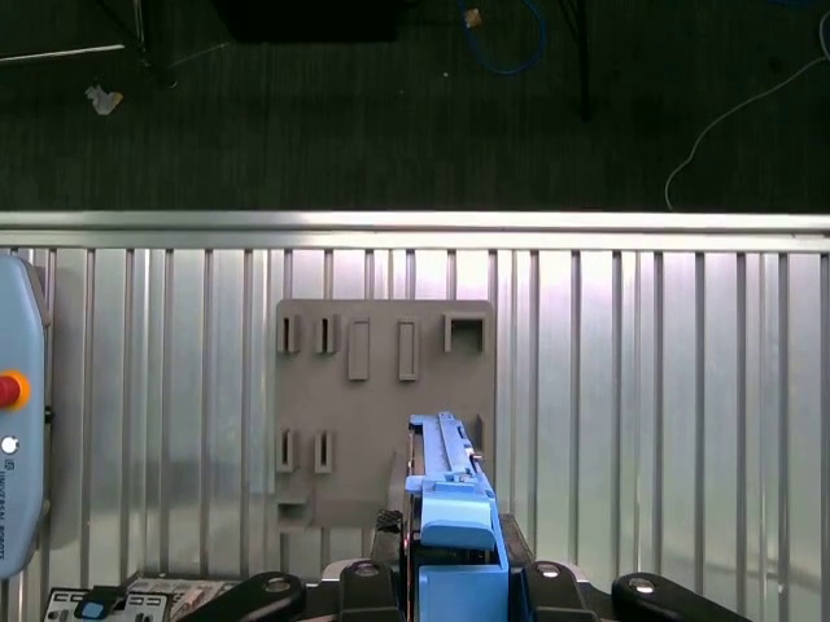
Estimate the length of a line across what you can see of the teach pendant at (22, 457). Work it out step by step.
Physical size ~ 28.0 cm
Edge pixels: (22, 261), (22, 568)
Apparent size = 568 - 261 = 307 px
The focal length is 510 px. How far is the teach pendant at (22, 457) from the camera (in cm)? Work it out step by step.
Distance from the camera = focal length * physical size / apparent size = 510 * 28.0 / 307 = 46.5 cm
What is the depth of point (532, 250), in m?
0.498
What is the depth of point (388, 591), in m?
0.099
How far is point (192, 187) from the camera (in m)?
1.342
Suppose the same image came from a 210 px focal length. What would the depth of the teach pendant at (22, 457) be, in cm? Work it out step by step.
Distance from the camera = focal length * physical size / apparent size = 210 * 28.0 / 307 = 19.2 cm
